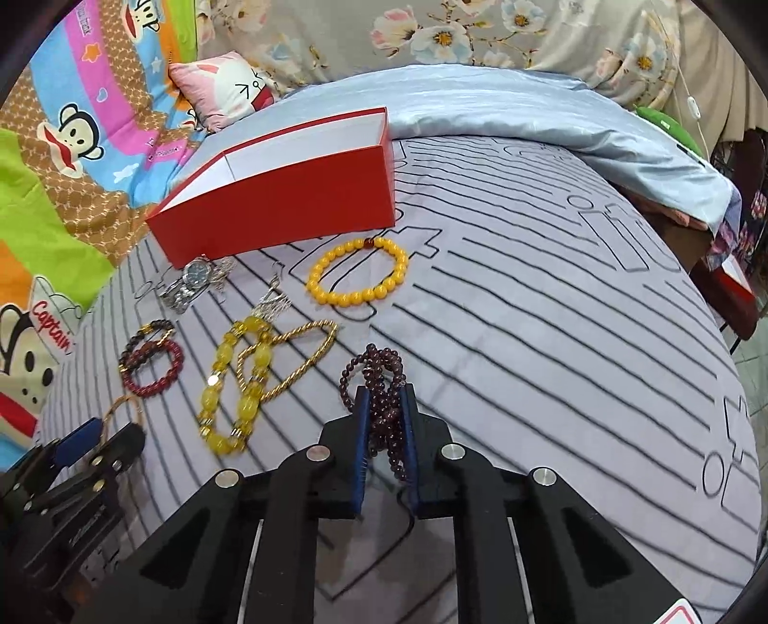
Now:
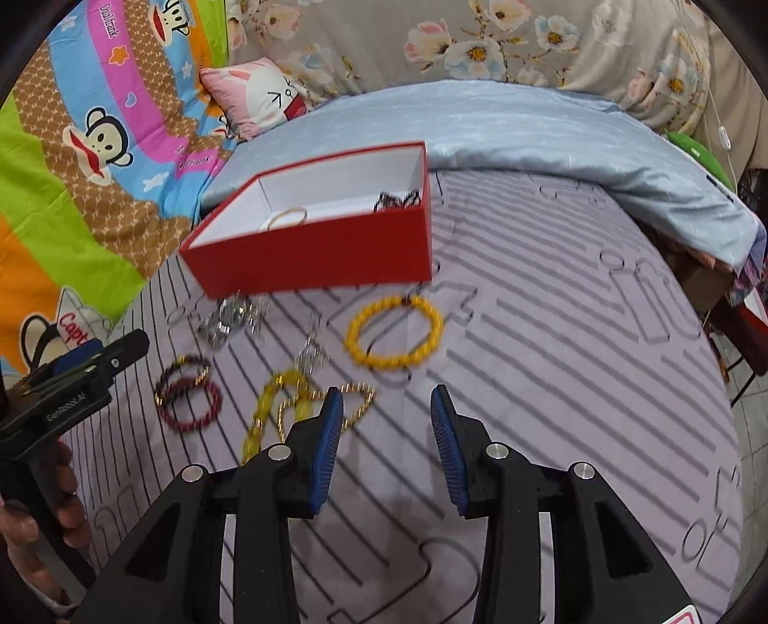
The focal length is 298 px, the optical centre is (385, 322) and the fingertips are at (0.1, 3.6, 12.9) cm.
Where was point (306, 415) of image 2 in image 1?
[266, 360]
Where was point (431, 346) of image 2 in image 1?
[396, 280]
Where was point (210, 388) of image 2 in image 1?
[172, 349]
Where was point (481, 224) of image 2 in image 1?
[444, 178]
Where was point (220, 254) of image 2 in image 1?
[185, 214]
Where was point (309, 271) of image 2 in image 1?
[272, 228]
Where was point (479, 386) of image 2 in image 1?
[449, 314]
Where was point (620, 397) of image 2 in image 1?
[604, 320]
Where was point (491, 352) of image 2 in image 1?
[460, 282]
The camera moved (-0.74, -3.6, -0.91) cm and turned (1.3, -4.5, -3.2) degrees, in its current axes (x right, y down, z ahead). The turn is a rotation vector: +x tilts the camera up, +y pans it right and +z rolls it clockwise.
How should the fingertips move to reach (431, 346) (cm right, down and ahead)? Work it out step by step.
Match in image 1: (396, 280)
Lens distortion: small
With the camera's turn undone = (396, 280) rotated by (-1.3, 4.5, 3.2) degrees = (422, 288)
Disparity in y = 288 − 346 = -58 px
Pixels from centre = 288 − 322 = -34 px
Depth = (focal length × move down − pixels from centre × move ahead) ÷ disparity = (298 × (-3.6) − (-34) × (-0.91)) ÷ (-58) = (-1072.8 − 30.94) ÷ (-58) = -1103.74 ÷ (-58) = 19.0 cm
Right of the camera = (x − centre x) × depth ÷ focal length = (431 − 385) × 19.0 ÷ 298 = 2.9 cm
Down from the camera = (y − centre y) × depth ÷ focal length = (346 − 322) × 19.0 ÷ 298 = 1.5 cm
Offset = (right, down, depth) − fingertips = (2.9, 1.5, 19.0) − (0.1, 3.6, 12.9) = (2.8, -2.1, 6.1) cm
Between the fingers? no
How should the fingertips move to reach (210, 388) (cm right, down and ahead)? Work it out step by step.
Match in image 1: (172, 349)
Lens distortion: too large to triangulate
Estimated depth ≈ 19.6 cm
Right of the camera ≈ -13.4 cm
Down from the camera ≈ 5.0 cm
Offset = (right, down, depth) − fingertips = (-13.4, 5.0, 19.6) − (0.1, 3.6, 12.9) = (-13.5, 1.4, 6.7) cm
Between the fingers? no
